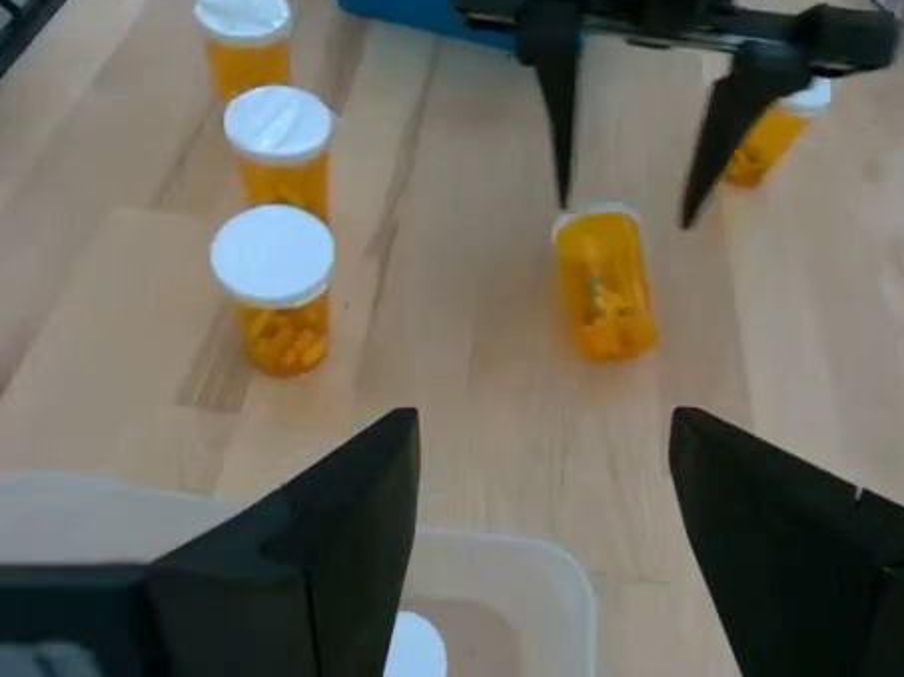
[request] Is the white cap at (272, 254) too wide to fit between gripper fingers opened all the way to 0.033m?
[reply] yes
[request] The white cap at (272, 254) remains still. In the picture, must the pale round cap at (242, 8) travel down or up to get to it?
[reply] down
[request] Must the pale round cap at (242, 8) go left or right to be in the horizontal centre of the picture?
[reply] right
